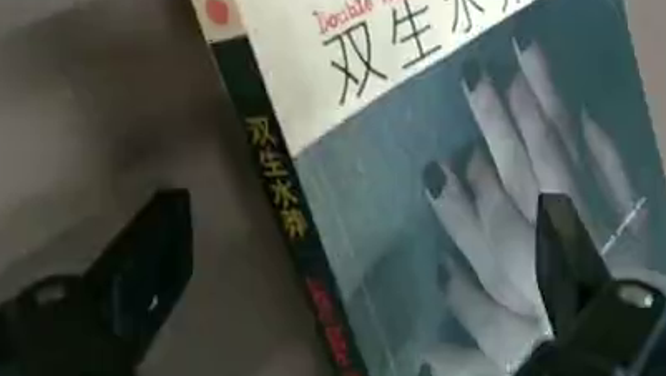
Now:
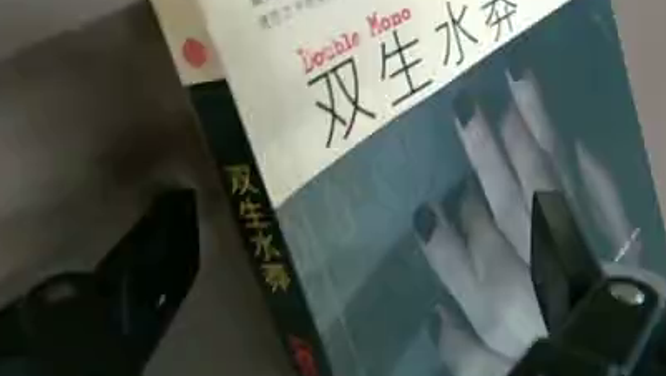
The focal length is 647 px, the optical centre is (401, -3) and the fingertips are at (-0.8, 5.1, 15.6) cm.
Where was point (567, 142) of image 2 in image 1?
[572, 109]
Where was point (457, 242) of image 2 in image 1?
[465, 200]
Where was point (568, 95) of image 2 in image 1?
[574, 66]
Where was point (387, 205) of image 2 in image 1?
[398, 161]
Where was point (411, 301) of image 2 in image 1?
[420, 252]
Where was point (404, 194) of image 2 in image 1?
[414, 152]
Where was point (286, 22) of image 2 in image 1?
out of view
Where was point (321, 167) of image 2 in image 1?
[335, 121]
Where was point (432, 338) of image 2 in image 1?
[440, 288]
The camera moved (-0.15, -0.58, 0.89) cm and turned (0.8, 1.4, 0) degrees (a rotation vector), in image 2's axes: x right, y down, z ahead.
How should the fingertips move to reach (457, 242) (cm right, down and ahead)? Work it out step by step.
Match in image 1: (465, 200)
Lens distortion: small
With the camera's turn undone = (465, 200) rotated by (-0.8, -1.4, 0) degrees = (449, 210)
Shift in y = 210 − 242 = -32 px
Pixels from centre = 210 − (-3) = 213 px
Depth = (focal length × move down − pixels from centre × move ahead) ÷ shift = (647 × (-0.58) − 213 × 0.89) ÷ (-32) = (-375.26 − 189.57) ÷ (-32) = -564.83 ÷ (-32) = 17.7 cm
Right of the camera = (x − centre x) × depth ÷ focal length = (457 − 401) × 17.7 ÷ 647 = 1.5 cm
Down from the camera = (y − centre y) × depth ÷ focal length = (242 − (-3)) × 17.7 ÷ 647 = 6.7 cm
From the fingertips = (right, down, depth) − fingertips = (1.5, 6.7, 17.7) − (-0.8, 5.1, 15.6) = (2.3, 1.6, 2.1) cm
Between the fingers? no
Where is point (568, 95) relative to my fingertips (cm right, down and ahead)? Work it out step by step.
Match in image 1: (574, 66)
Lens distortion: small
With the camera's turn undone = (574, 66) rotated by (-0.8, -1.4, 0) degrees = (557, 75)
Shift in y = 75 − 95 = -20 px
Pixels from centre = 75 − (-3) = 78 px
Depth = (focal length × move down − pixels from centre × move ahead) ÷ shift = (647 × (-0.58) − 78 × 0.89) ÷ (-20) = (-375.26 − 69.42) ÷ (-20) = -444.68 ÷ (-20) = 22.2 cm
Right of the camera = (x − centre x) × depth ÷ focal length = (568 − 401) × 22.2 ÷ 647 = 5.7 cm
Down from the camera = (y − centre y) × depth ÷ focal length = (95 − (-3)) × 22.2 ÷ 647 = 3.4 cm
From the fingertips = (right, down, depth) − fingertips = (5.7, 3.4, 22.2) − (-0.8, 5.1, 15.6) = (6.5, -1.7, 6.6) cm
Between the fingers? no
